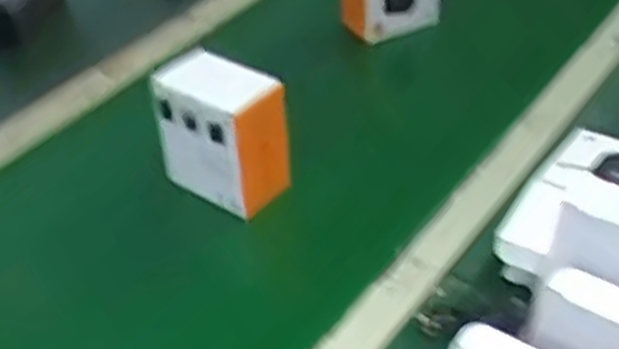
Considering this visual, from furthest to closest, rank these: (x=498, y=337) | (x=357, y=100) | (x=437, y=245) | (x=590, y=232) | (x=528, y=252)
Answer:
(x=357, y=100), (x=437, y=245), (x=528, y=252), (x=590, y=232), (x=498, y=337)

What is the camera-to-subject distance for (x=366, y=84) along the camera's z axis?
1.078m

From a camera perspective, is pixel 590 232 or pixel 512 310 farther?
pixel 512 310

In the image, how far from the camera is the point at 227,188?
0.736 m

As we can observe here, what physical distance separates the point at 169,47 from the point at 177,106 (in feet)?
0.885

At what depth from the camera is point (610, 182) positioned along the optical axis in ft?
2.057

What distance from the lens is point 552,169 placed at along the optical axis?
65.0 centimetres

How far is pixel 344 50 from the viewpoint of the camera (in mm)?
1052

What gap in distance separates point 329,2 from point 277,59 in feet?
0.483

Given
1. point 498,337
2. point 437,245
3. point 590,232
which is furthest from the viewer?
point 437,245

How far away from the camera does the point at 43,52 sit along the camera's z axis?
1.034m

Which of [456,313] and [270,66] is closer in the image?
[456,313]

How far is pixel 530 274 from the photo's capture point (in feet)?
1.977

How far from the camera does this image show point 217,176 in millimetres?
733

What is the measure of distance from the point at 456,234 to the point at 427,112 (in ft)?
1.592

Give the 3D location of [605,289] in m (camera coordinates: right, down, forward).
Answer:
(0.148, 0.057, 0.418)

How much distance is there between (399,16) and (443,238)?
0.381 meters

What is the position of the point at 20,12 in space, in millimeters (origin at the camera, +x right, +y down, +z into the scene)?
(-348, -195, 1001)

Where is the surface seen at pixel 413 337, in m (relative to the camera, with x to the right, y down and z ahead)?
(0.077, 0.120, 0.614)

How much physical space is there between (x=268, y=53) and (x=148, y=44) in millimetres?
187

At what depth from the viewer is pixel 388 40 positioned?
3.279 ft

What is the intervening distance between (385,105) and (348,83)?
0.059m

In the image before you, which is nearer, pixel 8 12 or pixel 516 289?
pixel 516 289
